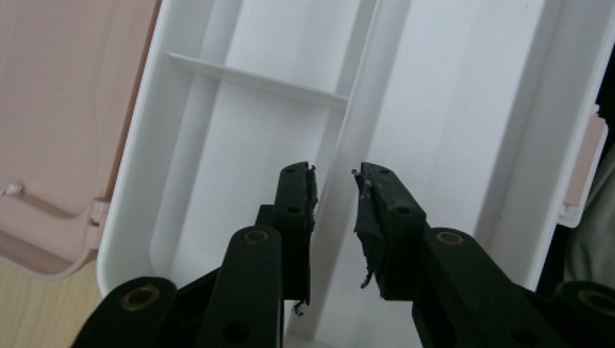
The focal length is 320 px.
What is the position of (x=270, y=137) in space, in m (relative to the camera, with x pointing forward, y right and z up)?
(0.152, -0.018, 0.018)

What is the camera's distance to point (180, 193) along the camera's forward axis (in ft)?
0.51

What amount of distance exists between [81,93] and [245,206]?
11.2 cm

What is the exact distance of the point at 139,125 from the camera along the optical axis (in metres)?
0.13

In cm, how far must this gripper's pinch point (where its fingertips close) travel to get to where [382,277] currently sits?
3.9

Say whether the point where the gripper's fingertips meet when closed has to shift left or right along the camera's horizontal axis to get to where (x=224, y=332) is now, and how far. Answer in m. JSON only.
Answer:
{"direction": "left", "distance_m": 0.022}

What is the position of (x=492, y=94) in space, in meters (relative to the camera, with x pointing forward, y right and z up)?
(0.138, 0.081, 0.035)

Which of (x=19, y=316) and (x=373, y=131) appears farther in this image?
(x=19, y=316)

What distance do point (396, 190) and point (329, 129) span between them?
2.68 inches

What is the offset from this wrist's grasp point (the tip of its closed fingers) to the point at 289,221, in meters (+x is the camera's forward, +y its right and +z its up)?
(-0.036, -0.014, -0.004)

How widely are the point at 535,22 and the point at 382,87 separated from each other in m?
0.07

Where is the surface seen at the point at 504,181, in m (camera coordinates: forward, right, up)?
(0.139, 0.087, -0.003)

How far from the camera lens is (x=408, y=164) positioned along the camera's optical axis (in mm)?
142

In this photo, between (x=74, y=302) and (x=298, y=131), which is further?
(x=74, y=302)

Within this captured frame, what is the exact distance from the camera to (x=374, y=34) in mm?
141

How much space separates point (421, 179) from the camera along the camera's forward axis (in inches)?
5.58

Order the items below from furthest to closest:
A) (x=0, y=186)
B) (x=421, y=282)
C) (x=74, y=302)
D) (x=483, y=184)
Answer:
1. (x=74, y=302)
2. (x=0, y=186)
3. (x=483, y=184)
4. (x=421, y=282)

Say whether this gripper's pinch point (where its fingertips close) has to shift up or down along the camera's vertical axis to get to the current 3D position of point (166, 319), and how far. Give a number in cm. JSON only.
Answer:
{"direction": "down", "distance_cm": 1.7}

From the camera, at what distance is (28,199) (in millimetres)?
172

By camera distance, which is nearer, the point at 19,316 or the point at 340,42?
the point at 340,42

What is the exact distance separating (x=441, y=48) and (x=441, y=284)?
0.11m

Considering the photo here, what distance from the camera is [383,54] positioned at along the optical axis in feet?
0.46

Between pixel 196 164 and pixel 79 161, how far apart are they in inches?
2.80

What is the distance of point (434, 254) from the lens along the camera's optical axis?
2.63 inches

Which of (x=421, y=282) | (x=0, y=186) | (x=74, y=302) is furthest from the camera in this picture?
(x=74, y=302)

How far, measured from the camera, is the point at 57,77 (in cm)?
17.5

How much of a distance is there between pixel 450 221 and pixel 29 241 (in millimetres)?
212
